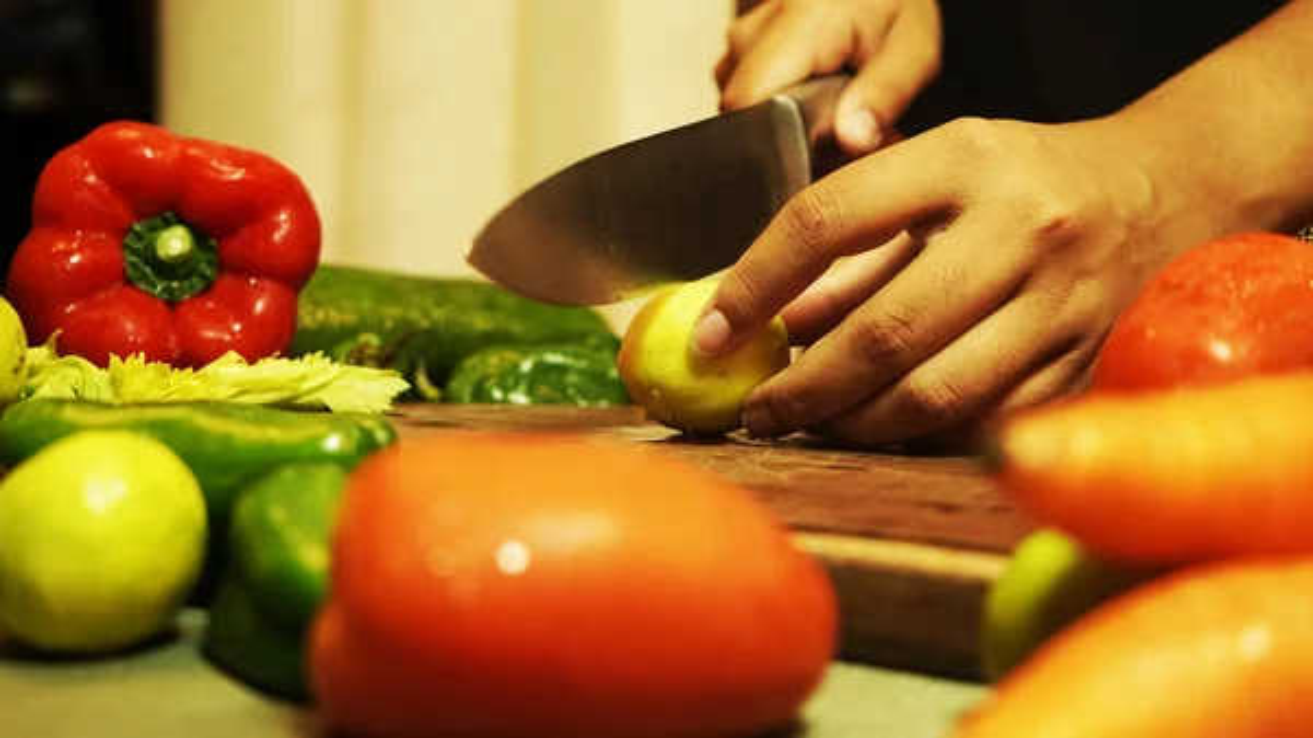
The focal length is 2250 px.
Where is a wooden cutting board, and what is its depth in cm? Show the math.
Location: (837, 513)
Opposite edges: (399, 408), (990, 579)
Size in pixels = √((990 − 399)² + (579 − 408)²) = 615 px
Real size ≈ 17.6 cm
Depth = focal length × real size / size in pixels = 2250 × 17.6 / 615 = 64.4 cm
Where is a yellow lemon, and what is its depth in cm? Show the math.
Location: (688, 371)
Opposite edges: (622, 340), (760, 384)
Size in pixels = √((760 − 622)² + (384 − 340)²) = 145 px
Real size ≈ 5.6 cm
Depth = focal length × real size / size in pixels = 2250 × 5.6 / 145 = 86.9 cm
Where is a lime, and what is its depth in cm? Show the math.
Location: (1047, 596)
Opposite edges: (981, 644), (1104, 559)
Size in pixels = √((1104 − 981)² + (644 − 559)²) = 150 px
Real size ≈ 3.6 cm
Depth = focal length × real size / size in pixels = 2250 × 3.6 / 150 = 54.0 cm
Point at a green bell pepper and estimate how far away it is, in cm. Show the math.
Location: (274, 577)
Opposite edges: (250, 684), (303, 465)
Size in pixels = √((303 − 250)² + (684 − 465)²) = 225 px
Real size ≈ 5.9 cm
Depth = focal length × real size / size in pixels = 2250 × 5.9 / 225 = 59.0 cm
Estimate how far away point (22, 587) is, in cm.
60.4
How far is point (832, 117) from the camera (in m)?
0.979
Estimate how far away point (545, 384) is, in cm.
113.8
